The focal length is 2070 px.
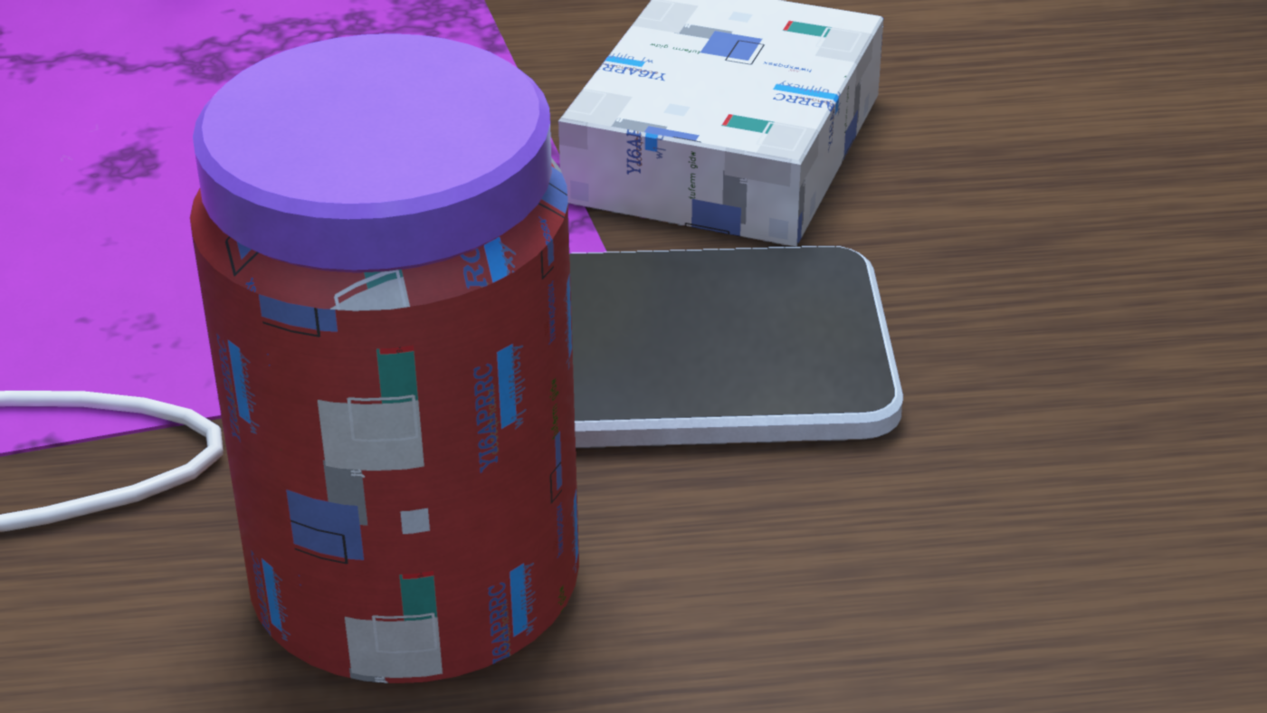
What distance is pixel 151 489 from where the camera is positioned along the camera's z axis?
491 millimetres

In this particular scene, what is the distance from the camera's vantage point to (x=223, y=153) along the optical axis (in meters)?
0.39

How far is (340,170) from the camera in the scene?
0.38 m

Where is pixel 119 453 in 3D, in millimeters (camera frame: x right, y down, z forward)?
(-126, 24, 508)

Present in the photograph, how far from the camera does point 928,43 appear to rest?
673mm

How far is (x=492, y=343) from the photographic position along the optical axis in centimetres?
39.3

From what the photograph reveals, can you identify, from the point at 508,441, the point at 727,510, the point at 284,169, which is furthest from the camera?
the point at 727,510

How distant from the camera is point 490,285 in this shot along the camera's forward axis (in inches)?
15.16

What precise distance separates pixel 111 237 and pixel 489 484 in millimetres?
216

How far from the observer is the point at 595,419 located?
50.2 cm

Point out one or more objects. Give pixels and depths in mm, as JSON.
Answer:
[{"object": "box", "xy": [723, 115], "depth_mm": 579}]

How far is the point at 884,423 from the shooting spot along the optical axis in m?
0.51

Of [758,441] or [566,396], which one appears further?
[758,441]

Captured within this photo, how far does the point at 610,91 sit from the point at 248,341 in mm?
220

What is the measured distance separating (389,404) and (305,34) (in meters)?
0.32

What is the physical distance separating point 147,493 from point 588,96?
17.7 cm

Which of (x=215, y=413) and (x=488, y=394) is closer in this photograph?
(x=488, y=394)

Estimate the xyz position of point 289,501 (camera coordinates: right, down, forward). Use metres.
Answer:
(-0.069, 0.029, 0.413)
